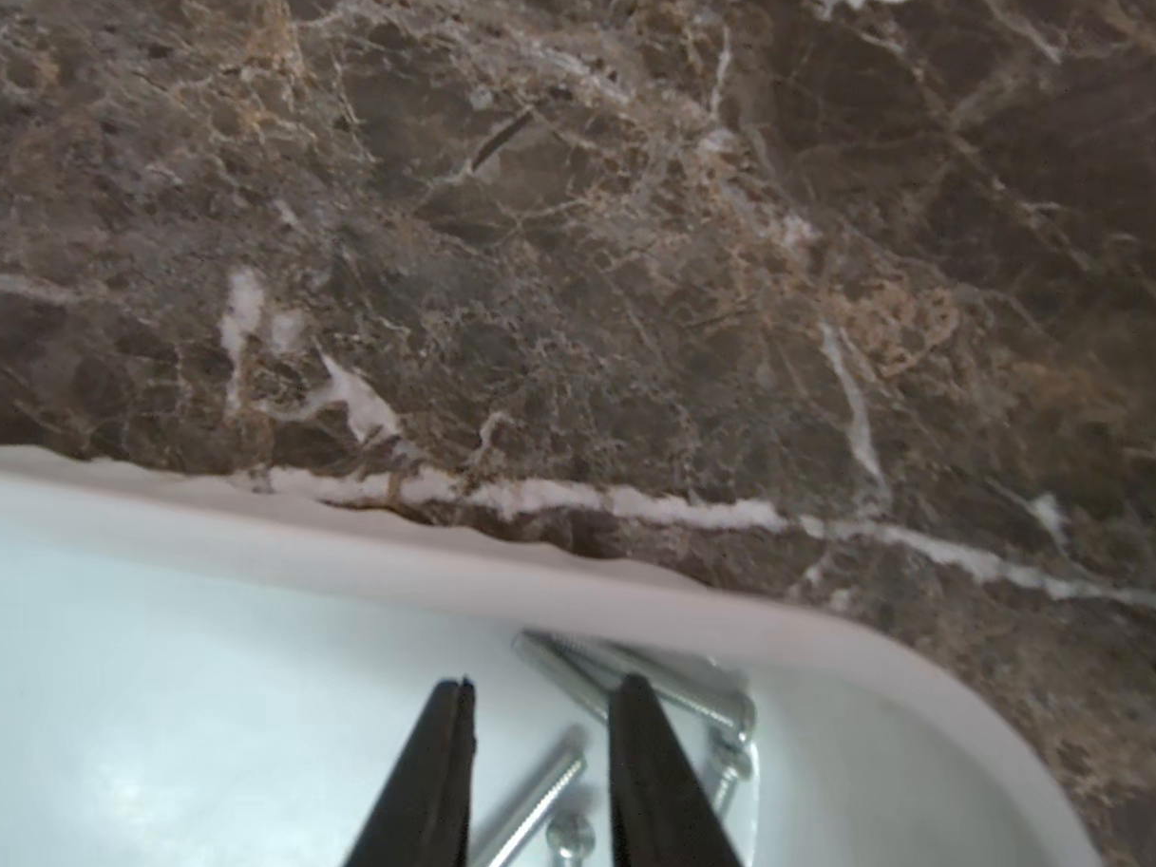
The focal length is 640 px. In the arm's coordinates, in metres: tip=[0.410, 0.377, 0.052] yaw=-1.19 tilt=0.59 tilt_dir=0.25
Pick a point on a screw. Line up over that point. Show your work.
Screw: pixel (568, 833)
Going straight down, the gripper lands at: (521, 646)
Error right in the picture ≈ 0.010 m
Error up in the picture ≈ -0.034 m
Picture right, in the arm's axes = (cos(yaw), sin(yaw)) = (cos(-1.19), sin(-1.19)) = (0.372, -0.928)
Picture up, in the arm's axes = (-sin(yaw), cos(yaw)) = (0.928, 0.372)
Move = error right × picture right + error up × picture up = 0.010 × (0.372, -0.928) + (-0.034) × (0.928, 0.372) = (-0.028, -0.022) m
Target = tip + move = (0.410, 0.377) + (-0.028, -0.022) = (0.382, 0.355) m
Distance to move = √((-0.028)² + (-0.022)²) = 0.036 m
Lined up before moving (within 0.02 m)? 0.036 ≥ 0.02, so no
